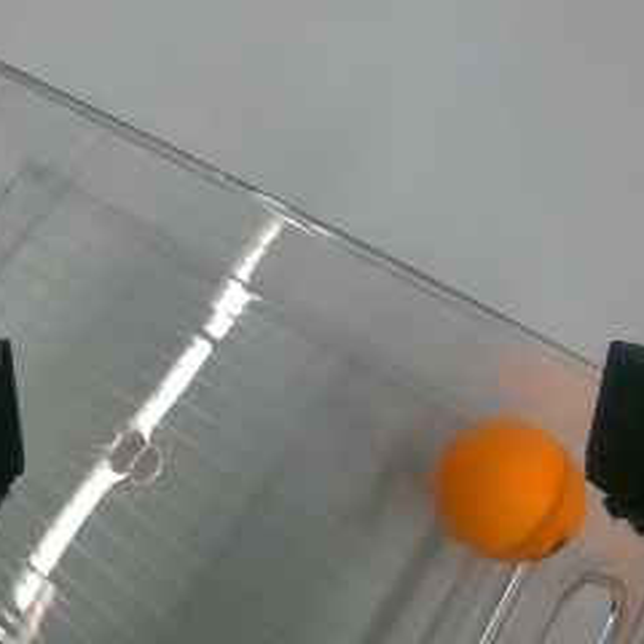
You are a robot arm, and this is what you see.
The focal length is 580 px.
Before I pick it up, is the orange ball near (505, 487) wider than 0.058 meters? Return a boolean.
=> False
